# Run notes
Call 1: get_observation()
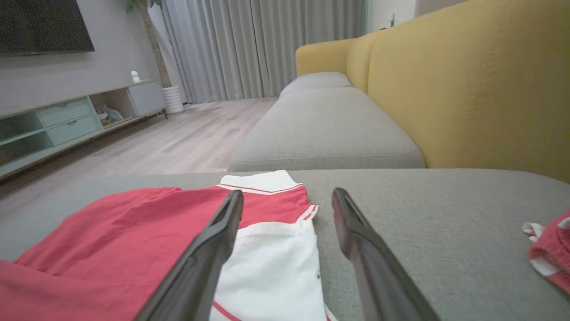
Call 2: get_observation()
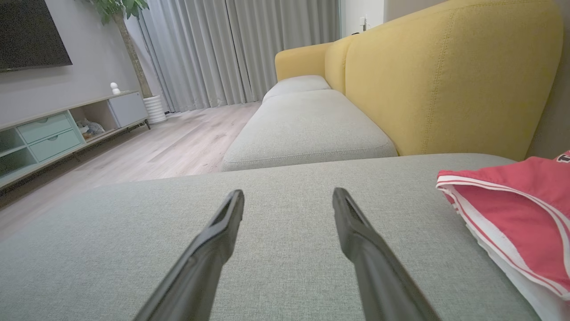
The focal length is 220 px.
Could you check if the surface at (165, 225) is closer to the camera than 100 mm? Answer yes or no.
no
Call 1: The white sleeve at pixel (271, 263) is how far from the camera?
214 mm
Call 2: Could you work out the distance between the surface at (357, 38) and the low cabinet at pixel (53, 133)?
2387 mm
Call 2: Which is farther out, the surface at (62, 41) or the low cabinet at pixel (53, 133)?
the surface at (62, 41)
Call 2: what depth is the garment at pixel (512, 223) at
222 mm
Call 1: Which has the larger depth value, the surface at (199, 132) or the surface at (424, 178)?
the surface at (199, 132)
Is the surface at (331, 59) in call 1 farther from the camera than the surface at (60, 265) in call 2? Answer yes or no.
yes
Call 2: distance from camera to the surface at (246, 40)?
3261 mm
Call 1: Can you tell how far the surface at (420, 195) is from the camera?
323 mm
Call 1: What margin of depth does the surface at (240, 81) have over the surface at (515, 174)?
3179 mm
